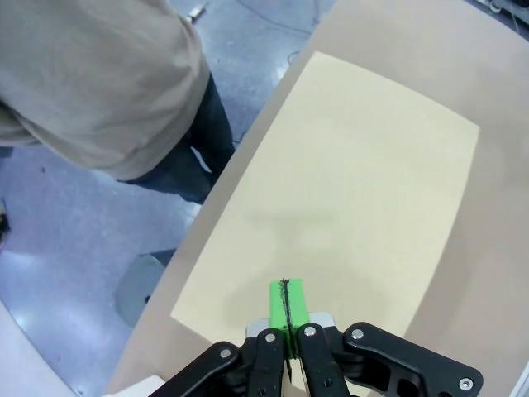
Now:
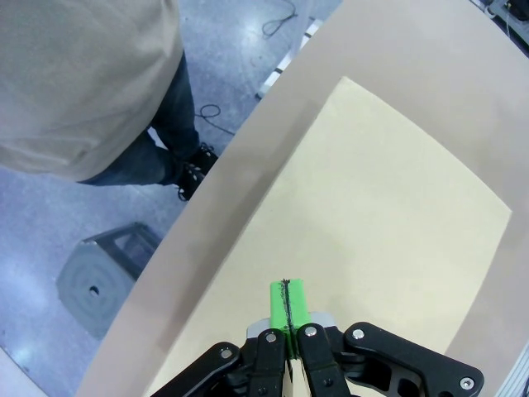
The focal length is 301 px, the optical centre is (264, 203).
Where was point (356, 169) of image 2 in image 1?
[331, 108]
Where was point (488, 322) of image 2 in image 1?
[511, 264]
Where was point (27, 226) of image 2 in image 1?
[85, 258]
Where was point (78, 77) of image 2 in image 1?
[135, 86]
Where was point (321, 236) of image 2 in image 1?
[311, 155]
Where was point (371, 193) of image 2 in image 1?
[345, 122]
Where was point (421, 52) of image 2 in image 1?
[398, 39]
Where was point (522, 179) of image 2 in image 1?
[516, 127]
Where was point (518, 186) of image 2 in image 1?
[513, 134]
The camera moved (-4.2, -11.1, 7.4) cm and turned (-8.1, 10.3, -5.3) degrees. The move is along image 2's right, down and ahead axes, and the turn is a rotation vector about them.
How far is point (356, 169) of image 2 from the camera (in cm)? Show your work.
Match in image 1: (331, 108)
Lens distortion: small
Without the rotation = (331, 108) rotated by (8.1, -10.3, 5.3) degrees = (289, 66)
Disparity in y = 66 − 169 = -103 px
Pixels from centre = 66 − 203 = -137 px
Depth = (focal length × move down − pixels from centre × move ahead) / disparity = (301 × (-11.1) − (-137) × 7.4) / (-103) = (-3341.1 − (-1013.8)) / (-103) = -2327.3 / (-103) = 22.6 cm
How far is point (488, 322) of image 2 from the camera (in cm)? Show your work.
Match in image 1: (511, 264)
Lens distortion: too large to triangulate
Depth ≈ 34.3 cm
